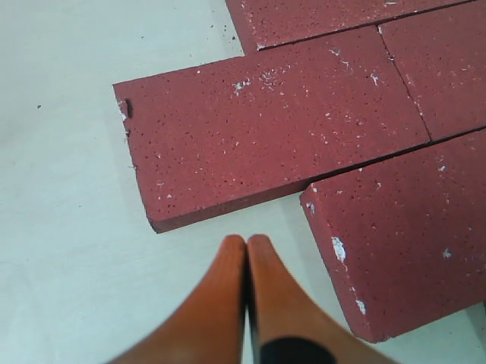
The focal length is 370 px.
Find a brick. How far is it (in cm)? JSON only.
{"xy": [399, 227], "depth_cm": 28.0}
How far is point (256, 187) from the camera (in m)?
0.282
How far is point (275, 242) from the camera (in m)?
0.319
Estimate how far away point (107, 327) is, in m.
0.289
